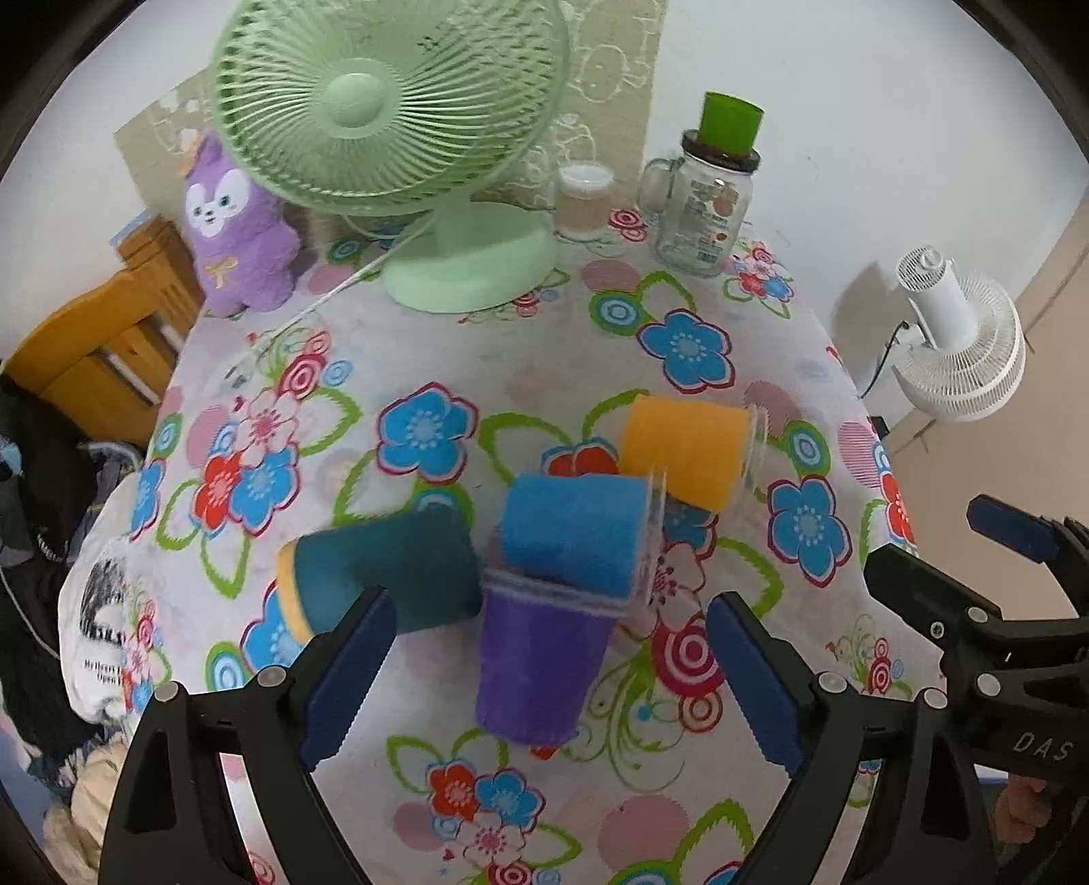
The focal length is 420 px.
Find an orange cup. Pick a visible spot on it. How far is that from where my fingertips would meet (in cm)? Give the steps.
Where the fingertips would meet: pixel (547, 583), depth ≈ 13.1 cm
Orange cup: pixel (685, 446), depth ≈ 22.2 cm
Forward = object depth − fingertip depth = 22.2 − 13.1 = 9.1 cm
Right of the fingertips ≈ 7.6 cm
Down from the fingertips ≈ -5.0 cm
Total distance = √(forward² + right² + down²) = √(9.1² + 7.6² + (-5.0)²) = 12.9 cm
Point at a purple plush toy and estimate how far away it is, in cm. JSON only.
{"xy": [235, 232], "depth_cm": 26.5}
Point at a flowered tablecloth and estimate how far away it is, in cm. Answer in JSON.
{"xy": [545, 355], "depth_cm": 32.0}
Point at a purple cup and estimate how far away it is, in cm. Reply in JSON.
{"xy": [542, 671], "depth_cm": 17.2}
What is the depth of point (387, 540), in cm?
20.3
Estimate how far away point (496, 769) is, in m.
0.20
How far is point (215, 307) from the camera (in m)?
0.33
